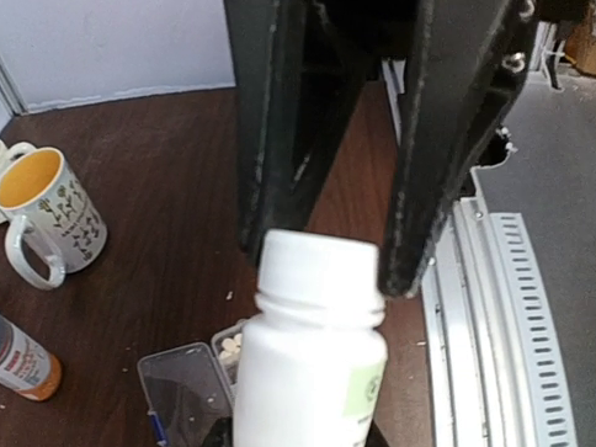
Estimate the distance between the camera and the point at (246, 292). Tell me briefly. 39.3 centimetres or so.
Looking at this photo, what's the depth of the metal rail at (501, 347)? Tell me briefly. Approximately 33.1 centimetres.
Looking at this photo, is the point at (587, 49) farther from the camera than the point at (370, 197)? yes
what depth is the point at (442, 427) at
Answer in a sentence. The camera is 29.5 centimetres from the point at (442, 427).
